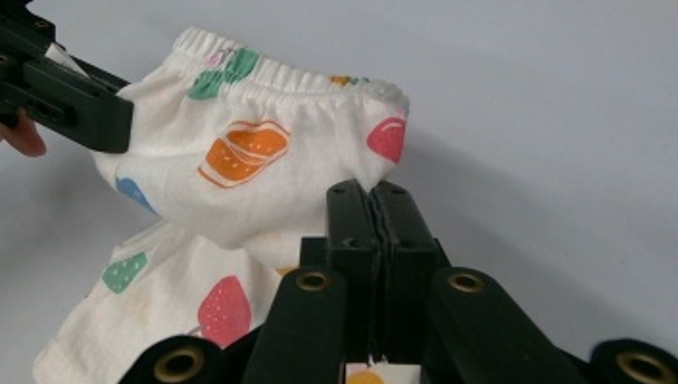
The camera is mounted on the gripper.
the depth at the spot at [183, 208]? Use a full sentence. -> From the viewpoint of this photo, the spot at [183, 208] is 13.6 centimeters away.
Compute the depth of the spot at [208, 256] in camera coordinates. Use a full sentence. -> The camera sees the spot at [208, 256] at a depth of 19.8 centimeters.
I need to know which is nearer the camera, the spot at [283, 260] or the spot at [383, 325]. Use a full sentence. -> From the camera's viewpoint, the closer of the spot at [283, 260] and the spot at [383, 325] is the spot at [383, 325].
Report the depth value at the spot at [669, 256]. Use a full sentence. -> The estimated depth of the spot at [669, 256] from the camera is 15.1 centimeters.
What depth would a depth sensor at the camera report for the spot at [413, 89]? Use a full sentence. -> The z-distance from the camera to the spot at [413, 89] is 22.6 centimeters.
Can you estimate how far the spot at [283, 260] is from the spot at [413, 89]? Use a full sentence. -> Taking depth into account, the spot at [413, 89] and the spot at [283, 260] are 13.5 centimeters apart.
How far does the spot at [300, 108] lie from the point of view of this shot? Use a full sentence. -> Measured from the camera, the spot at [300, 108] is 12.7 centimeters away.
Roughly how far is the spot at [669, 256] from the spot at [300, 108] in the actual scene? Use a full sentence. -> distance from the spot at [669, 256] to the spot at [300, 108] is roughly 13.8 centimeters
